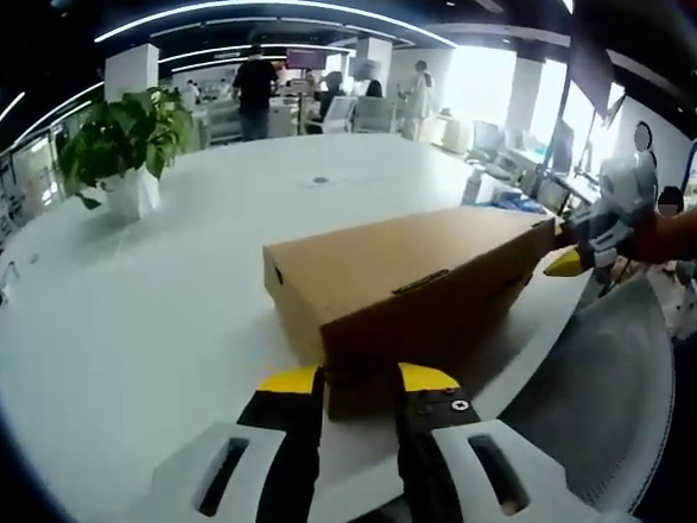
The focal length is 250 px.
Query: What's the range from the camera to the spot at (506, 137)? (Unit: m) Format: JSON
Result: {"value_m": 2.591}
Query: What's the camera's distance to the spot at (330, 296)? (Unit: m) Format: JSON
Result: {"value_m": 0.127}
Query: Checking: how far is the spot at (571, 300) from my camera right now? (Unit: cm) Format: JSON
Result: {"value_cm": 32.8}
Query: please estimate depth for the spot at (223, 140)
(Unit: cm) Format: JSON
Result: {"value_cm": 257.7}
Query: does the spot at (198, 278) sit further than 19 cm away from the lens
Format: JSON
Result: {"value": true}
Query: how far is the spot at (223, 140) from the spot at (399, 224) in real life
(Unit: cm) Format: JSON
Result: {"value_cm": 318.5}
